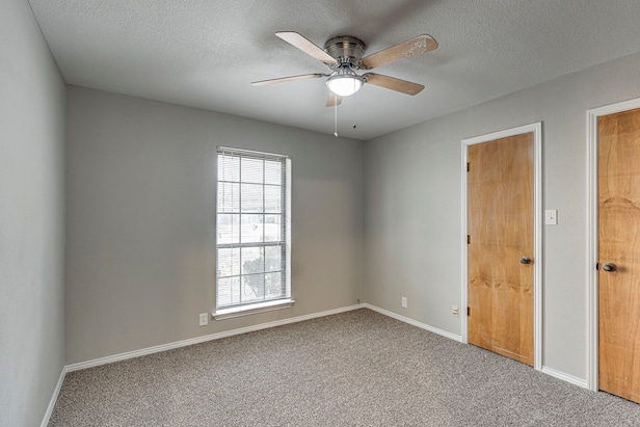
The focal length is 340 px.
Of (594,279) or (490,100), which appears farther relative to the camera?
(490,100)

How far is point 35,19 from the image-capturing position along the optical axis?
193 centimetres

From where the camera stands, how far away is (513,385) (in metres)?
2.57

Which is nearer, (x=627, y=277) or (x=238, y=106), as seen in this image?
(x=627, y=277)

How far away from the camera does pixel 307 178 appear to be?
4.27 meters

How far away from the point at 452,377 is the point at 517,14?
2.59 m

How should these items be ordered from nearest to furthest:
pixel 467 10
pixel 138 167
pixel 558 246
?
1. pixel 467 10
2. pixel 558 246
3. pixel 138 167

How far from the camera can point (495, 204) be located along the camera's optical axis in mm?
3178

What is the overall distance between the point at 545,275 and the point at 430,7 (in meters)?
2.31

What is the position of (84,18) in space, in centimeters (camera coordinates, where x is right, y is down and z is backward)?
(-134, -112, -193)

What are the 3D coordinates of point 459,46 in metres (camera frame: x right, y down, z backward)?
(0.93, -1.11, -2.21)

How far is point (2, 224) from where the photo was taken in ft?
4.69

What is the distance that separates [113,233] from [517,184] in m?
3.67

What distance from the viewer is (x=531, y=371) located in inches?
110

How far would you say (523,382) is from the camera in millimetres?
2611

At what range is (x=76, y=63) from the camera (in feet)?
8.17

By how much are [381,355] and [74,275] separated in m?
2.80

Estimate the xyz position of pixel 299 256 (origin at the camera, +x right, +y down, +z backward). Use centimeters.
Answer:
(-25, 53, -419)

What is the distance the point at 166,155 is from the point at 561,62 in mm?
3434

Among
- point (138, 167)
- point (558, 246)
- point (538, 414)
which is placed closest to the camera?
point (538, 414)

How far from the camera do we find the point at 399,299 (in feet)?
14.0

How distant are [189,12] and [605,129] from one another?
293 centimetres

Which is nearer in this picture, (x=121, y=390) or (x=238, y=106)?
(x=121, y=390)
